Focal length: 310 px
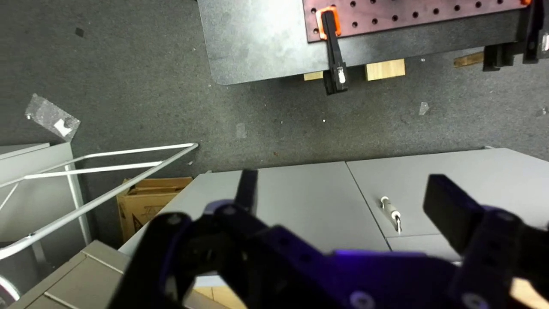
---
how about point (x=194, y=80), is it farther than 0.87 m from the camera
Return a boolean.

True

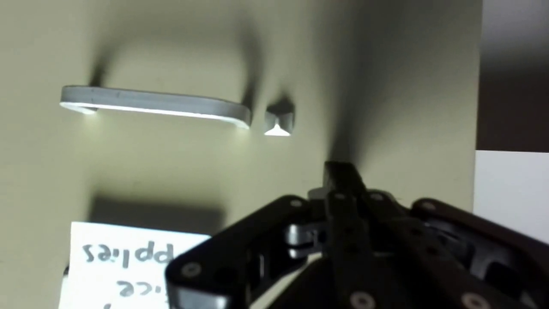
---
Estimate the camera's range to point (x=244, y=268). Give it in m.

0.09 m.

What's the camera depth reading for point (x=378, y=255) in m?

0.10 m.

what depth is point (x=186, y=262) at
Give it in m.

0.09 m.

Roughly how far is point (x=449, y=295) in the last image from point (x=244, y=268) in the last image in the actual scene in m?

0.05 m.

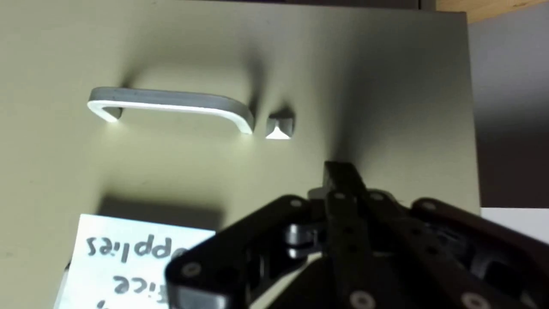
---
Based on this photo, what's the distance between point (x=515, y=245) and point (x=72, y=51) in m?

0.38 m.

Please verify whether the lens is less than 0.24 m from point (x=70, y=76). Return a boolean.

False

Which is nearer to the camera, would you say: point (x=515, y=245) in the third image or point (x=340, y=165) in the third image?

Point (x=515, y=245) in the third image.

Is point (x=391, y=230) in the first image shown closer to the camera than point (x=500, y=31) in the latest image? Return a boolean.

True

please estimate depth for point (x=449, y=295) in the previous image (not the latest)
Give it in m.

0.07 m.

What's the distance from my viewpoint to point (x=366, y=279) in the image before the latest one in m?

0.07 m.

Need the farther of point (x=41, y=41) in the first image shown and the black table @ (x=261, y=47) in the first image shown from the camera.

Point (x=41, y=41) in the first image shown.

